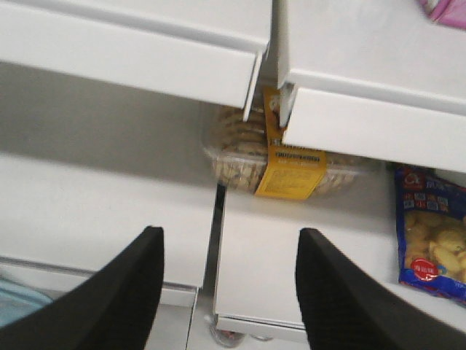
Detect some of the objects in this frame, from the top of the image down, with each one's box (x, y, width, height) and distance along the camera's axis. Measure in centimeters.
1. clear plastic cookie container: [203, 99, 176, 97], 44.0 cm
2. blue snack bag: [395, 167, 71, 136], 49.1 cm
3. light blue plastic bag: [0, 279, 52, 48], 40.1 cm

